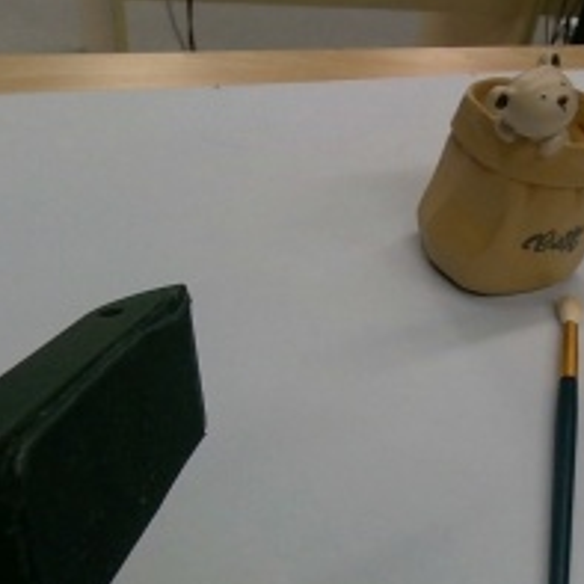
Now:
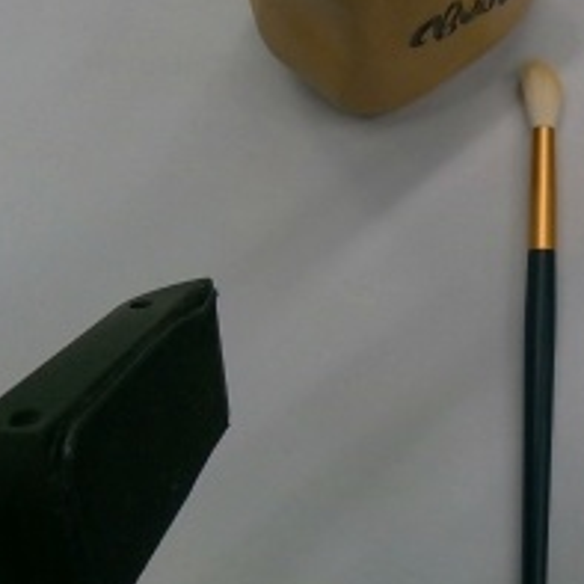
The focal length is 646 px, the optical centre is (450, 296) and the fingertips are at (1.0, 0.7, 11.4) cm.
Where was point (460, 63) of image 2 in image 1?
[531, 286]
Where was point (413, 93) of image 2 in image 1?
[505, 287]
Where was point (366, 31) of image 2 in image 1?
[505, 223]
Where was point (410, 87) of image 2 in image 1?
[508, 276]
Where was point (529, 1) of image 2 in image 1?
[575, 267]
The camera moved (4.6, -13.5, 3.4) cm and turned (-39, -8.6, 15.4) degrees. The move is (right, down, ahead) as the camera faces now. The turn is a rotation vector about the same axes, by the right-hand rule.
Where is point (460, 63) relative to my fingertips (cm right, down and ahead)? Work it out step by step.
Same point in image 1: (531, 286)
Lens distortion: small
Corrected for the turn = (531, 286) rotated by (39, 8.6, -15.4) degrees = (595, -300)
Shift in y = -300 − 63 = -363 px
Pixels from centre = -300 − 296 = -596 px
Depth = (focal length × move down − pixels from centre × move ahead) ÷ shift = (646 × (-13.5) − (-596) × 3.4) ÷ (-363) = (-8721 − (-2026.4)) ÷ (-363) = -6694.6 ÷ (-363) = 18.4 cm
Right of the camera = (x − centre x) × depth ÷ focal length = (460 − 450) × 18.4 ÷ 646 = 0.3 cm
Down from the camera = (y − centre y) × depth ÷ focal length = (63 − 296) × 18.4 ÷ 646 = -6.6 cm
Offset = (right, down, depth) − fingertips = (0.3, -6.6, 18.4) − (1.0, 0.7, 11.4) = (-0.7, -7.3, 7.0) cm
Would the fingertips close on that exact spot? no
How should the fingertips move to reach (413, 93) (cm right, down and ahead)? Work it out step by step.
Same point in image 1: (505, 287)
Lens distortion: small
Corrected for the turn = (505, 287) rotated by (39, 8.6, -15.4) degrees = (560, -284)
Shift in y = -284 − 93 = -377 px
Pixels from centre = -284 − 296 = -580 px
Depth = (focal length × move down − pixels from centre × move ahead) ÷ shift = (646 × (-13.5) − (-580) × 3.4) ÷ (-377) = (-8721 − (-1972)) ÷ (-377) = -6749 ÷ (-377) = 17.9 cm
Right of the camera = (x − centre x) × depth ÷ focal length = (413 − 450) × 17.9 ÷ 646 = -1.0 cm
Down from the camera = (y − centre y) × depth ÷ focal length = (93 − 296) × 17.9 ÷ 646 = -5.6 cm
Offset = (right, down, depth) − fingertips = (-1.0, -5.6, 17.9) − (1.0, 0.7, 11.4) = (-2.0, -6.3, 6.5) cm
Would the fingertips close on that exact spot? no
